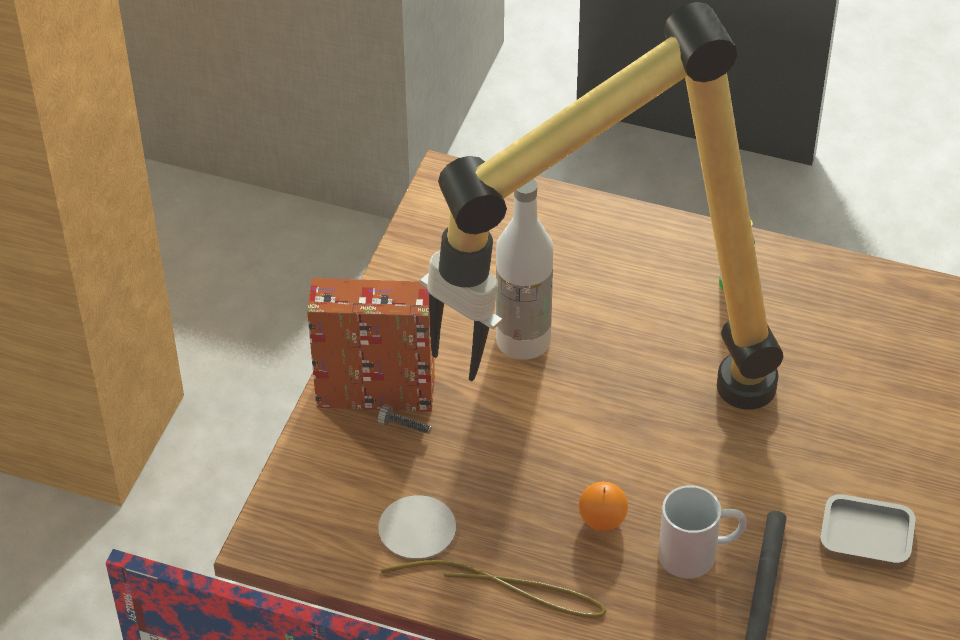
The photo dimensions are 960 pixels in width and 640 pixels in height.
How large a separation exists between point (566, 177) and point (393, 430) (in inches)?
59.86

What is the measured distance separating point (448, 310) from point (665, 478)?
414 mm

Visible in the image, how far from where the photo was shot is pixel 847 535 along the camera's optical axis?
2828mm

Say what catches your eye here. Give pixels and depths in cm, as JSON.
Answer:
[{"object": "coaster", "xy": [417, 527], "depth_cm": 283.9}, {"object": "bolt", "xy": [398, 419], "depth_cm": 293.9}]

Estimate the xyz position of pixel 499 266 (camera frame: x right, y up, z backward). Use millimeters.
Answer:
(26, 71, -2921)

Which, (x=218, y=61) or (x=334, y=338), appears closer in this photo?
(x=334, y=338)

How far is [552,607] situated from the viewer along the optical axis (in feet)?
9.041

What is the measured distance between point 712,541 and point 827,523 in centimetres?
17.4

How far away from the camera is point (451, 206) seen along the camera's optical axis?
8.282 feet

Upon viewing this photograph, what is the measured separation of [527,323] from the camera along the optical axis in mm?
2975

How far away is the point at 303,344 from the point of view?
4.092 meters

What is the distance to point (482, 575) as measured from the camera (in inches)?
109.70

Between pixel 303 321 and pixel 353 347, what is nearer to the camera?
pixel 353 347

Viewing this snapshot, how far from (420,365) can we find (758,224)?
5.064 feet

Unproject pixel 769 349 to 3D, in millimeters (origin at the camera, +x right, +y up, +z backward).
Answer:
(380, -39, -2890)

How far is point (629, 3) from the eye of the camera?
424.4cm

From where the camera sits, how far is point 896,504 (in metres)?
2.844

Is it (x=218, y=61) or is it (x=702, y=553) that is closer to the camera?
(x=702, y=553)
